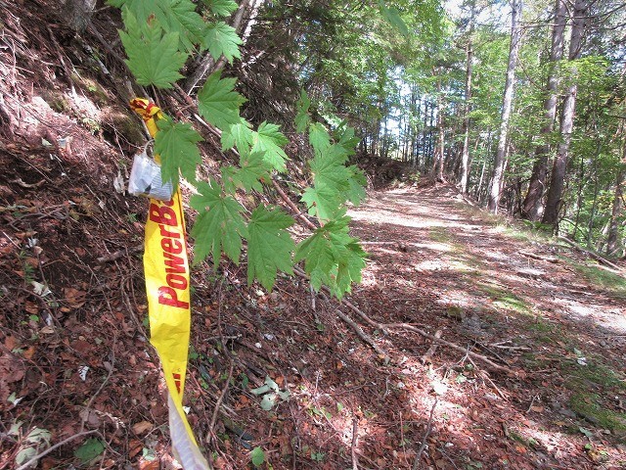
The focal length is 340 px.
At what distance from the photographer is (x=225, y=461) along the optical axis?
6.25 feet

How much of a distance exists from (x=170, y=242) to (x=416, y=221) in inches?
465

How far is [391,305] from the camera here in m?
4.79

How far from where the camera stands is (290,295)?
378 centimetres

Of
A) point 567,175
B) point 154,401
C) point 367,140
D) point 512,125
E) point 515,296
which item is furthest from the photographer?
point 367,140

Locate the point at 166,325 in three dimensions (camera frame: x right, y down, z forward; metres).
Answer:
(-0.56, 0.35, 1.30)

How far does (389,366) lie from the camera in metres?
3.55

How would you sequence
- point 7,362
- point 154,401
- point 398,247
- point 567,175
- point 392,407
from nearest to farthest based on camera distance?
point 7,362, point 154,401, point 392,407, point 398,247, point 567,175

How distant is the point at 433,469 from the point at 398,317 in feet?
6.84

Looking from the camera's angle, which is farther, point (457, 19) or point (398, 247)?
point (457, 19)

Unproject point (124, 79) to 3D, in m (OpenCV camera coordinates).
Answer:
(-2.16, -1.78, 3.88)

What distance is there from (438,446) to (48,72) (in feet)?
15.1

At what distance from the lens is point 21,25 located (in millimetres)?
2922

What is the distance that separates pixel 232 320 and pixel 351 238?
1.72 m

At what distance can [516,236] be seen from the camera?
33.9ft

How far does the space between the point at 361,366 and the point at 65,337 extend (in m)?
2.52

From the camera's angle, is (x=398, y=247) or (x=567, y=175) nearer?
(x=398, y=247)

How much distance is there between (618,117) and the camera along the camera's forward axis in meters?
10.5

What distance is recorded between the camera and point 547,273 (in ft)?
24.1

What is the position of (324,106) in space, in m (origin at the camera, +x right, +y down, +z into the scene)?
(0.36, -4.12, 10.85)

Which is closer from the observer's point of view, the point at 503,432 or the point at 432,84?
the point at 503,432

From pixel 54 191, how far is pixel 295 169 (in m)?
6.20

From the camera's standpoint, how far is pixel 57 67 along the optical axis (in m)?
3.08
